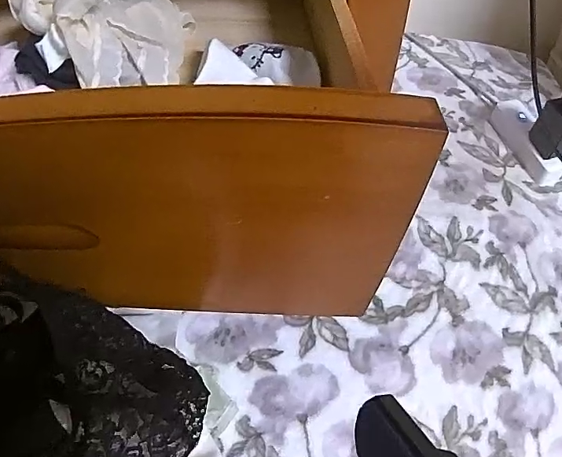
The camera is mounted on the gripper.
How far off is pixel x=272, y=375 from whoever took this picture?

Maybe 14.8 inches.

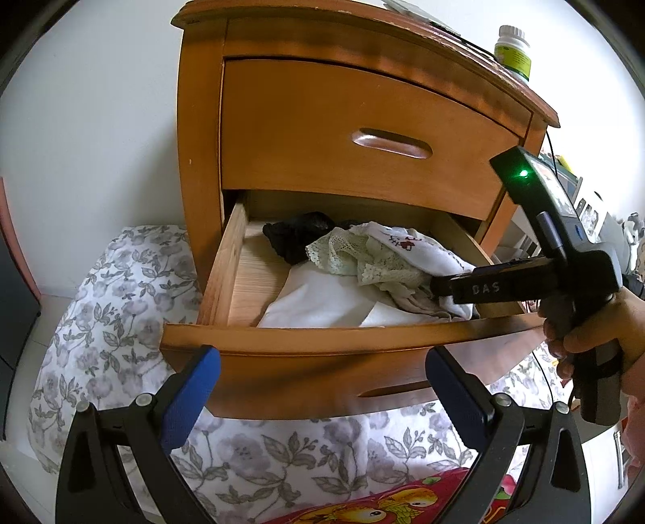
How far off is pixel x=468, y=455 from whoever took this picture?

Maybe 12.0 inches.

